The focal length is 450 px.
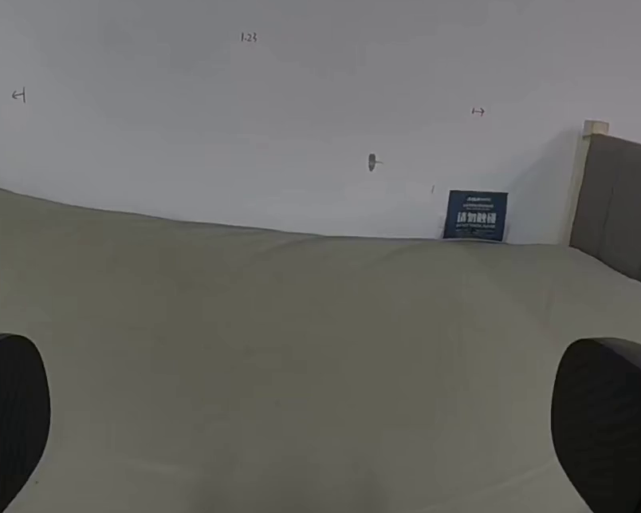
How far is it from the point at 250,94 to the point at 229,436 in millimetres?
811

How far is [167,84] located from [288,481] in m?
0.930

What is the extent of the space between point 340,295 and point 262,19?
666mm

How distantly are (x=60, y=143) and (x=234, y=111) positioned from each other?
49.5 cm

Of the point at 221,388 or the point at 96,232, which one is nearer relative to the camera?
the point at 221,388

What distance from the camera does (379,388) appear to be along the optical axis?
0.594 metres

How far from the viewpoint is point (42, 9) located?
2.986 feet

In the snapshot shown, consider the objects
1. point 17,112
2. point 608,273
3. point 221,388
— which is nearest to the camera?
point 221,388

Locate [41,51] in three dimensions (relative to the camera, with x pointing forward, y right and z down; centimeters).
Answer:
(95.5, -74.5, -49.1)

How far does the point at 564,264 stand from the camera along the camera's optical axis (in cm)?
100.1

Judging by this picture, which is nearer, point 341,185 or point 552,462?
point 552,462

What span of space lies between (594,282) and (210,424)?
0.813 meters

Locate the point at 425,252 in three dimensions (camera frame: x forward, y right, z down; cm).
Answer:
(105.2, 24.3, -0.3)

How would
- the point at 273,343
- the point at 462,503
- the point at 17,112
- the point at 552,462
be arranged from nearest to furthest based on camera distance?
the point at 462,503 < the point at 552,462 < the point at 273,343 < the point at 17,112

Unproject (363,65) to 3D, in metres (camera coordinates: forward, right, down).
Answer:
(1.024, 0.109, -0.457)

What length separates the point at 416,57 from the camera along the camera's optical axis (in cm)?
102.3

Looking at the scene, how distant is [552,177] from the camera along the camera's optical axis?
3.853 feet

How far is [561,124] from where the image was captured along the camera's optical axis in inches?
43.88

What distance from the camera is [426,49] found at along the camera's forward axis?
1016mm

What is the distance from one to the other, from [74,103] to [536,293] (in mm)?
1179

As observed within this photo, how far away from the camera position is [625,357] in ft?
0.234

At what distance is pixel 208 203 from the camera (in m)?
1.138

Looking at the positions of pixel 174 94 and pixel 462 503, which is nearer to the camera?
pixel 462 503
